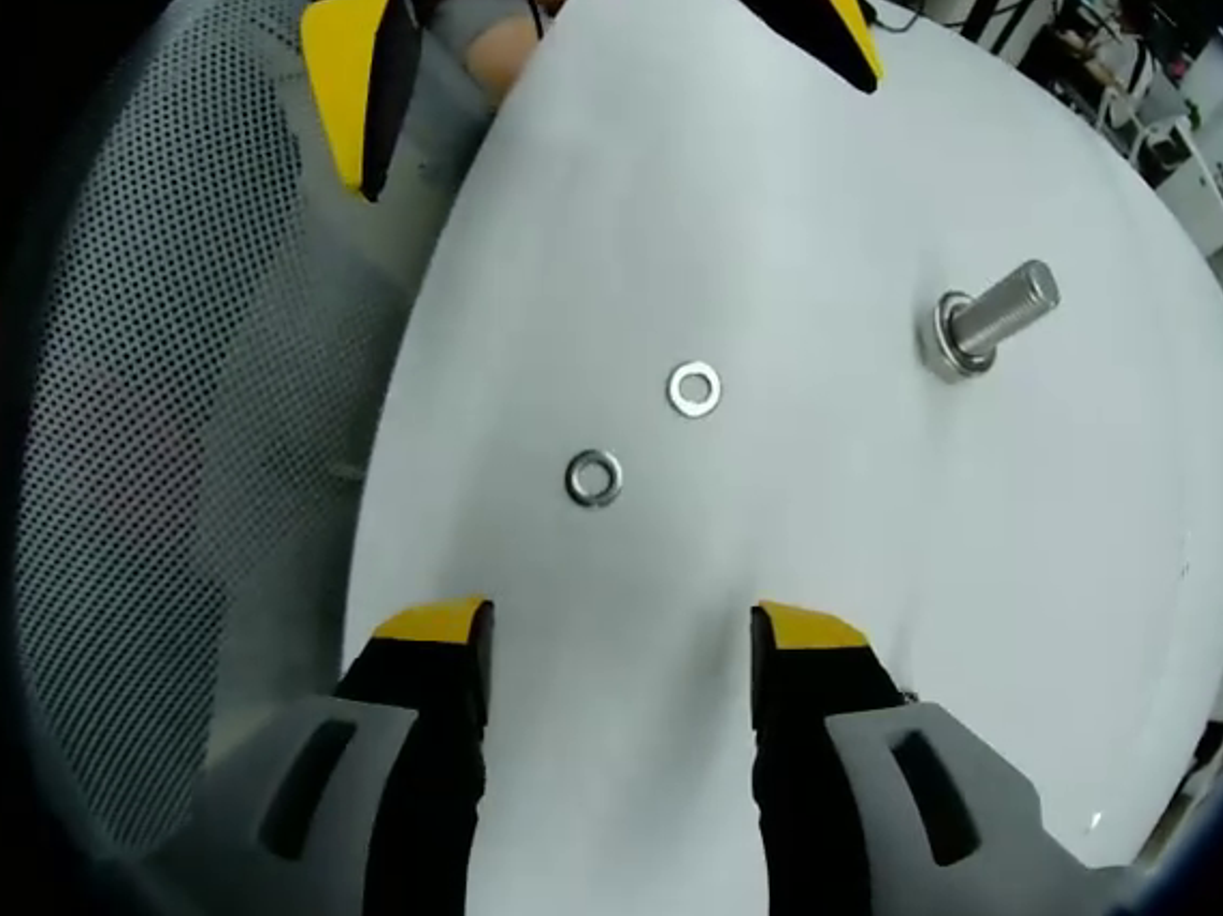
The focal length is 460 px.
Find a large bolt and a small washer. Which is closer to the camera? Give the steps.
Large bolt: at (961, 334), depth ≈ 13.4 cm
Small washer: at (695, 409), depth ≈ 15.7 cm
Comparison: 13.4 < 15.7
Closer: large bolt
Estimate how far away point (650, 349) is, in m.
0.163
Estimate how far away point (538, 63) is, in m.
0.207
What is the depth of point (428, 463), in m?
0.159
